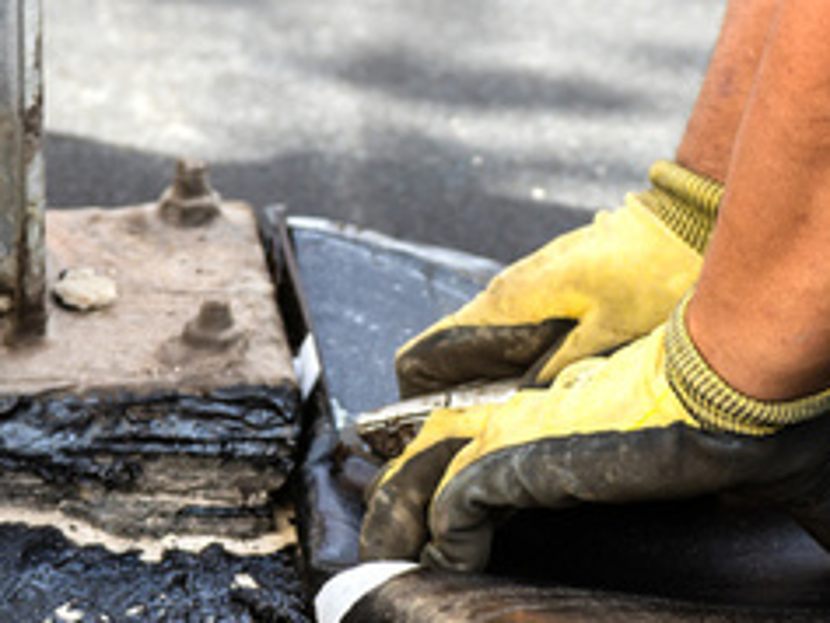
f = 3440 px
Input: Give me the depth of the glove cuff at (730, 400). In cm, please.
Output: approximately 131 cm
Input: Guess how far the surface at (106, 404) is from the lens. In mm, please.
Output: approximately 1457 mm
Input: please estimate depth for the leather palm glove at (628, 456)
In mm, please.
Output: approximately 1327 mm
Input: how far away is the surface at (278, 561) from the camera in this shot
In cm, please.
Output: approximately 145 cm
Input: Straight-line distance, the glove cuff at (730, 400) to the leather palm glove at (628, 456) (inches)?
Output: approximately 2 in
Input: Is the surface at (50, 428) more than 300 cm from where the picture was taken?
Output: no
